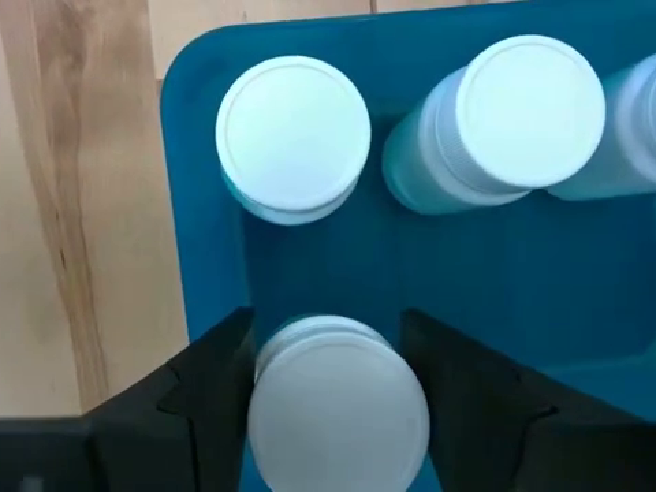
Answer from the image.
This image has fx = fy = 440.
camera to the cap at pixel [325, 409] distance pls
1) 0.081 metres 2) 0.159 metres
1) 0.081 metres

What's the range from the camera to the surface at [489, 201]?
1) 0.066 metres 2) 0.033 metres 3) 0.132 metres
3) 0.132 metres

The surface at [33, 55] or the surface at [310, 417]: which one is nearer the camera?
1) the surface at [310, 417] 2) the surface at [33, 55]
1) the surface at [310, 417]

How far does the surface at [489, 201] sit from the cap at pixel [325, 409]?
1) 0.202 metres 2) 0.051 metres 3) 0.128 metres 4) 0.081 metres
4) 0.081 metres

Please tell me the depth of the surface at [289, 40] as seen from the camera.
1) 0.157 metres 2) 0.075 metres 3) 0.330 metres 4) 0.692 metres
1) 0.157 metres

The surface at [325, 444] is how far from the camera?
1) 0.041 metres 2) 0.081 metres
2) 0.081 metres

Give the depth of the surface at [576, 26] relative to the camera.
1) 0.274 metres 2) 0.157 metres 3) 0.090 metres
2) 0.157 metres

